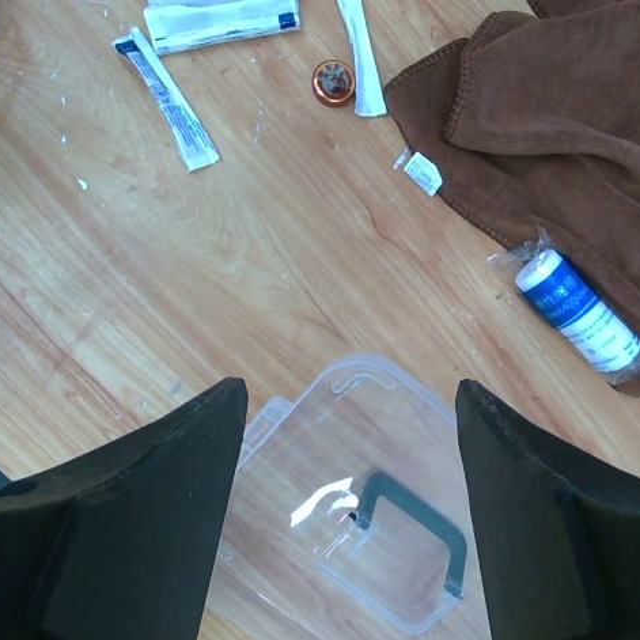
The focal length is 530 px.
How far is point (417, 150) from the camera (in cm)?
31.7
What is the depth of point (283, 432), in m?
0.32
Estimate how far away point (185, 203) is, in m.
0.30
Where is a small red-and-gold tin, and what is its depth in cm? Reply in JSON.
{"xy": [332, 75], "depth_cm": 31.0}
